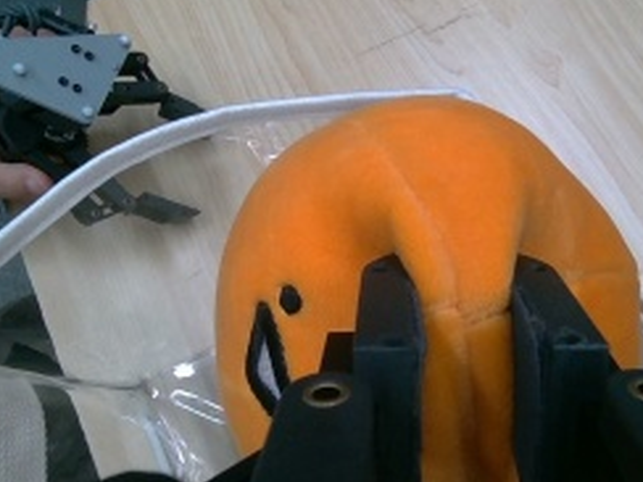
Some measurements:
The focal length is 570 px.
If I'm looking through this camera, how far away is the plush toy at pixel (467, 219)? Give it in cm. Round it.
9 centimetres

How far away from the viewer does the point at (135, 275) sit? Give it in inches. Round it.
17 inches

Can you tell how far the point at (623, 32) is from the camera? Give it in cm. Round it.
44 centimetres

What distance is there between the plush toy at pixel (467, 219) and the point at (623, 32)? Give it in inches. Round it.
18 inches

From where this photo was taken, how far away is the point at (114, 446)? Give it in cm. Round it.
39 centimetres

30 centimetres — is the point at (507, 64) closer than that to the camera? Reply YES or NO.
NO

